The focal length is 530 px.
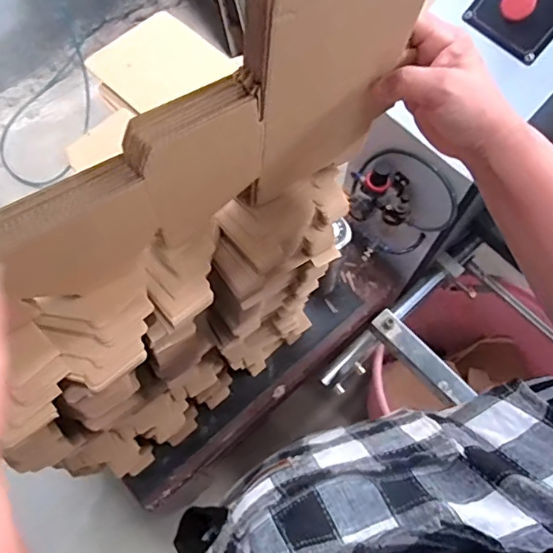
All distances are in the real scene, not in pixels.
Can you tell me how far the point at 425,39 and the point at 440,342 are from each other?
1078mm

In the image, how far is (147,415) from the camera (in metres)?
0.759

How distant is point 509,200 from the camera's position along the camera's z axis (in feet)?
1.299

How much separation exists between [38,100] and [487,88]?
176.0 cm

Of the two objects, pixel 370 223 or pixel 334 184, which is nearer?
pixel 334 184

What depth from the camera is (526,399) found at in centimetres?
29.8

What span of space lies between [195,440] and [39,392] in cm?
50.1

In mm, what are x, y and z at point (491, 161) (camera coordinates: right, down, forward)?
(159, -85, 392)

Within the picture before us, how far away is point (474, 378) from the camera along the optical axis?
4.098 feet

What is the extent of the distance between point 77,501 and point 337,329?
92.5cm

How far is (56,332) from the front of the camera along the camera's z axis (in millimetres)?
458

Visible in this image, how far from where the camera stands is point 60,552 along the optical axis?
53.69 inches

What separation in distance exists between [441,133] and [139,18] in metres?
1.816

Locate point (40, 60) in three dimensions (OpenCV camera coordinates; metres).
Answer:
(-0.789, -0.721, 1.774)

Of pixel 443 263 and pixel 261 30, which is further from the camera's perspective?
pixel 443 263

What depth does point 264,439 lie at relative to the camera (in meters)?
1.345

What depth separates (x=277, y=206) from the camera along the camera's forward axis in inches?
20.03

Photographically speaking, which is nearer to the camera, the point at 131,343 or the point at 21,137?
the point at 131,343

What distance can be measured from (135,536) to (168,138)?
1.465 metres

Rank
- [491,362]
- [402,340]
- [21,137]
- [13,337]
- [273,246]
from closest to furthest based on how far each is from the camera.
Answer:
[13,337] < [273,246] < [402,340] < [491,362] < [21,137]

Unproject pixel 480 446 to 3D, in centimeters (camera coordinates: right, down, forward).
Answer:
(11.0, 9.1, 28.5)

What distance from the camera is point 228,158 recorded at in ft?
1.510

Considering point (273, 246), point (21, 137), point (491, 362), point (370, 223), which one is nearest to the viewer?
point (273, 246)
